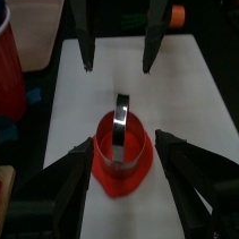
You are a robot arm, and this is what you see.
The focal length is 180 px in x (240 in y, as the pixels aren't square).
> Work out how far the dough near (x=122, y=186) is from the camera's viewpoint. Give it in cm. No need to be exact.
The camera is 23 cm from the dough near (x=122, y=186).
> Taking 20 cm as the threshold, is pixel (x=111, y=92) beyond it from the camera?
Yes.
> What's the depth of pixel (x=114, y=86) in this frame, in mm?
Its depth is about 321 mm.
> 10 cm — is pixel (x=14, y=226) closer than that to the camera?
Yes.
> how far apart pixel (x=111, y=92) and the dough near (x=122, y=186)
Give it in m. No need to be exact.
My estimate is 0.13 m.
